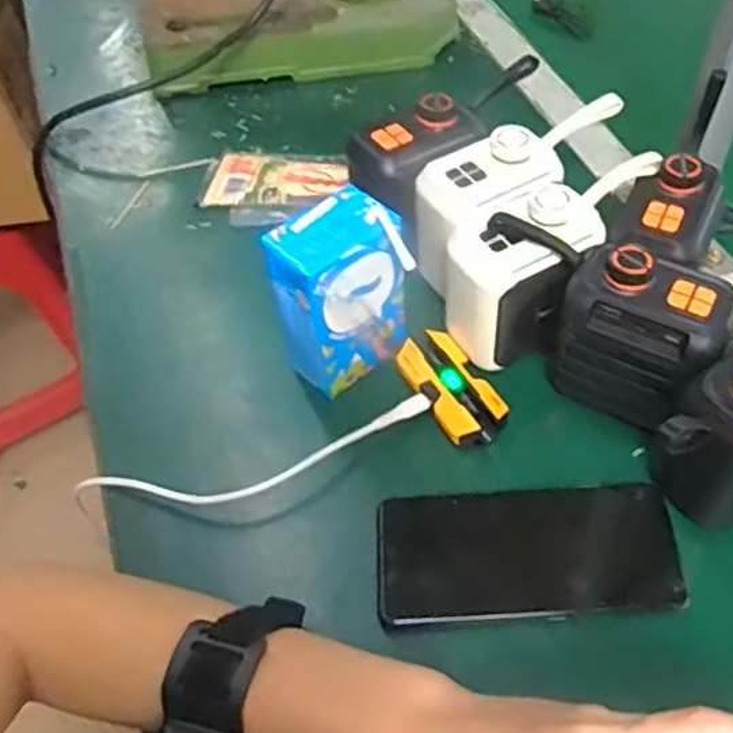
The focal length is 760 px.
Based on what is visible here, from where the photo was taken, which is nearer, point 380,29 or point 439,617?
point 439,617

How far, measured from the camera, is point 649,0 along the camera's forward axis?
98.7cm

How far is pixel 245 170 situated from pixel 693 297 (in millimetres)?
376

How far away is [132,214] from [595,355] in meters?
0.373

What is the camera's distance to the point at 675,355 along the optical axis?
37.5 cm

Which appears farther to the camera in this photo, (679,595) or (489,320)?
(489,320)

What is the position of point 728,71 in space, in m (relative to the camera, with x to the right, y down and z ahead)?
(0.210, -0.171, 0.425)

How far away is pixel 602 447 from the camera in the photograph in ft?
1.432

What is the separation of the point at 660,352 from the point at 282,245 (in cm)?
20.4

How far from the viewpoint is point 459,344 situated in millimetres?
466

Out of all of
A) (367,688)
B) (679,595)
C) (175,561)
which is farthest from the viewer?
(175,561)

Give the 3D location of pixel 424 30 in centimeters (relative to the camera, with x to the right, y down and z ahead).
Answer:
(5.6, -31.2, 71.4)

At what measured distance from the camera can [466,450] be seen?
438 mm

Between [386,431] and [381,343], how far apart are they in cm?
5.7

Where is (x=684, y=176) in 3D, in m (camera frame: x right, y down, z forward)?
(0.186, -0.111, 0.430)

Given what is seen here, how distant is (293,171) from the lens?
0.609 meters

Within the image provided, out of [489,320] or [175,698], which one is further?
[489,320]

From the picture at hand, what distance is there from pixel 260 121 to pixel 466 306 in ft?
1.065

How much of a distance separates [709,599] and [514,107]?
46.7cm

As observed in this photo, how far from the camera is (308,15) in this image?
0.655 meters

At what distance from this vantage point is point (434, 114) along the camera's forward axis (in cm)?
49.0

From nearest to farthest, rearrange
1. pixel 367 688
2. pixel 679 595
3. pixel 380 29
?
pixel 367 688 < pixel 679 595 < pixel 380 29

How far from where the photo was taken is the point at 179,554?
0.423 m
